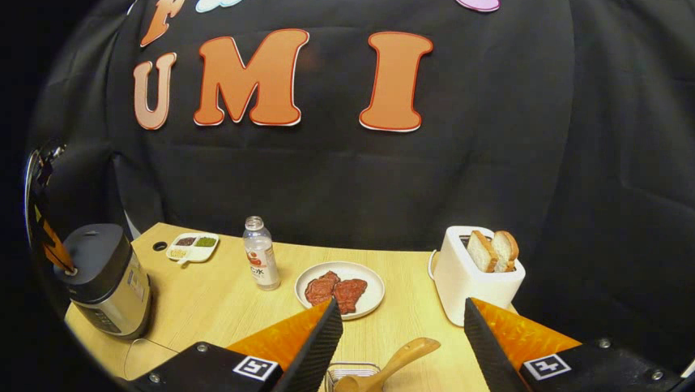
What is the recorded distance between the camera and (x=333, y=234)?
0.807 metres

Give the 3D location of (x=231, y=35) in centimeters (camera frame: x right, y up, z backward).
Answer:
(-38.6, 52.7, -58.8)

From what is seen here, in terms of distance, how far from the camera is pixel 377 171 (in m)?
0.717

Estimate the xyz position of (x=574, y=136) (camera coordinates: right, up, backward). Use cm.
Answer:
(69.4, 21.1, -56.4)

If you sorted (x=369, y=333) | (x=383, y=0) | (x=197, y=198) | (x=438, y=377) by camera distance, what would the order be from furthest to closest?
(x=197, y=198) > (x=383, y=0) > (x=369, y=333) > (x=438, y=377)

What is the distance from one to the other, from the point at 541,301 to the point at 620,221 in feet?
1.459

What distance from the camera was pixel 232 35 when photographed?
1.929ft

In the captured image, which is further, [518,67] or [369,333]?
[518,67]

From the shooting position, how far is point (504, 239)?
43.0 cm

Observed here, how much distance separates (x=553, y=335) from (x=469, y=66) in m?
0.725

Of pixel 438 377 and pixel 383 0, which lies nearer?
pixel 438 377

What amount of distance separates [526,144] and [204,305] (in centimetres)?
99.4

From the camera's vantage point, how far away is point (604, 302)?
397 mm

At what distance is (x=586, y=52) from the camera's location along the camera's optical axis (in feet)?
1.408

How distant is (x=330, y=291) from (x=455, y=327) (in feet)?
0.926

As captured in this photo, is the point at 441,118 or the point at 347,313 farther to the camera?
the point at 441,118

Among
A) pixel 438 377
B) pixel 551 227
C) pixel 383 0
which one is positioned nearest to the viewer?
pixel 438 377

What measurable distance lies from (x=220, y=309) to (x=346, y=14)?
2.864 feet

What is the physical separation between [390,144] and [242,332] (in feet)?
2.051

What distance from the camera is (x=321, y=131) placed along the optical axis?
68.8 centimetres

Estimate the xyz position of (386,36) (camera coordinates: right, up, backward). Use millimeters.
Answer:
(80, 474, -567)

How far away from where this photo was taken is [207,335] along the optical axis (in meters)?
0.401

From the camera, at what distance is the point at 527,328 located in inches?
3.37
